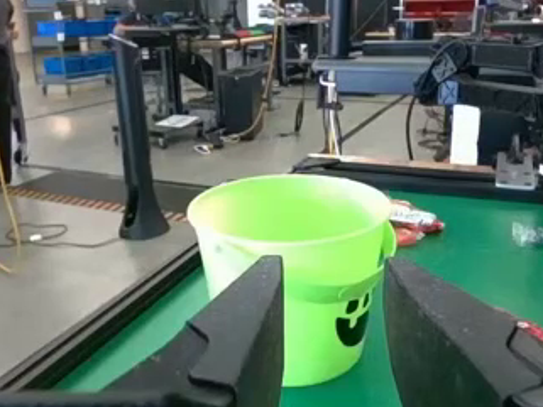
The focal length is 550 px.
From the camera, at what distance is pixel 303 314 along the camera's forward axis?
0.356 m

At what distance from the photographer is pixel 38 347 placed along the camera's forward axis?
1.971 meters

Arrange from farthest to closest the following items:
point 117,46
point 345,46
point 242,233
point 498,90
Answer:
point 117,46 → point 345,46 → point 498,90 → point 242,233

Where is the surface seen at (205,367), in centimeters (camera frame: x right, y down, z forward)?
(-0.8, 1.9, 6.4)

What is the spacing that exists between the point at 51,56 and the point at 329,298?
19.596 feet

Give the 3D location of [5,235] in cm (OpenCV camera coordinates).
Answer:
(-141.0, 16.9, 295.3)

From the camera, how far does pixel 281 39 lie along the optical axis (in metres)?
5.645

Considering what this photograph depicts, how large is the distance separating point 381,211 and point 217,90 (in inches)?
173.70

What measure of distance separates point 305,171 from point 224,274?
50.6cm

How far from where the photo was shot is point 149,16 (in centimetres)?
432.0

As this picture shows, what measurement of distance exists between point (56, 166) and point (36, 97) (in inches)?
94.46

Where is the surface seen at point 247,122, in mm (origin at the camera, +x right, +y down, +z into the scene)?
(-202, -712, 4787)

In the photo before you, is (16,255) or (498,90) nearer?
(498,90)

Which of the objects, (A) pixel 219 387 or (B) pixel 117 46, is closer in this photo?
(A) pixel 219 387

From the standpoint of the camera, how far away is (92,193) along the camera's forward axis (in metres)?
3.521

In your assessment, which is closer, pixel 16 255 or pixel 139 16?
pixel 16 255

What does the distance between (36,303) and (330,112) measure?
161.8cm

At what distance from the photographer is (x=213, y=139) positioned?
4628 millimetres

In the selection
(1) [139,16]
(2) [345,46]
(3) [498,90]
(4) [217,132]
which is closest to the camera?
(3) [498,90]

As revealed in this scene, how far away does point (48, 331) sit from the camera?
205.3 centimetres

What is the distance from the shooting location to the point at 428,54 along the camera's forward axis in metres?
1.219

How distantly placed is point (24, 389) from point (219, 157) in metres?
3.856

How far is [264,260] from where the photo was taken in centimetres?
10.5
